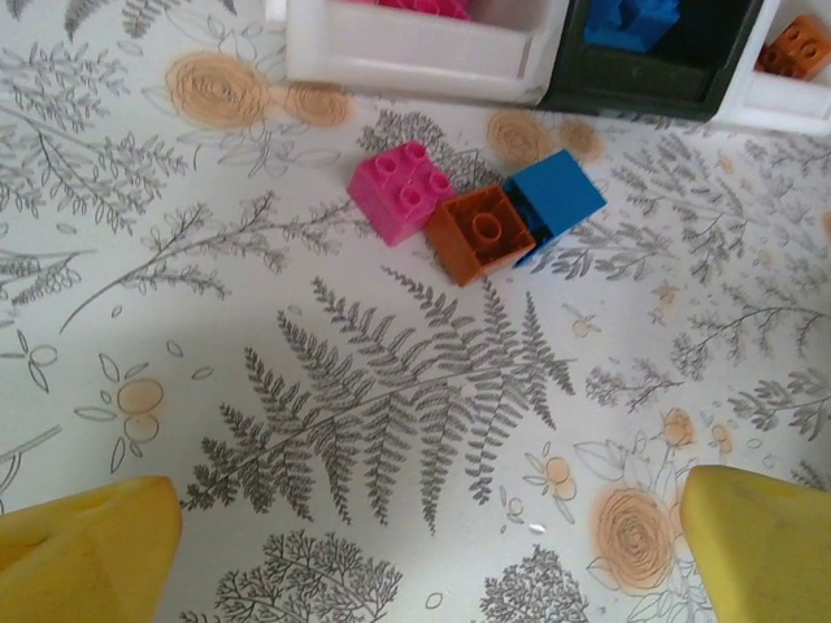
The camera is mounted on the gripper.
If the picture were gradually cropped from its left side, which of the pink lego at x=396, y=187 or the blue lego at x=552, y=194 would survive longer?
The blue lego

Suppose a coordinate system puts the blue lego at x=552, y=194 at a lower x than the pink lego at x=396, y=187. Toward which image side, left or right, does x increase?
Left

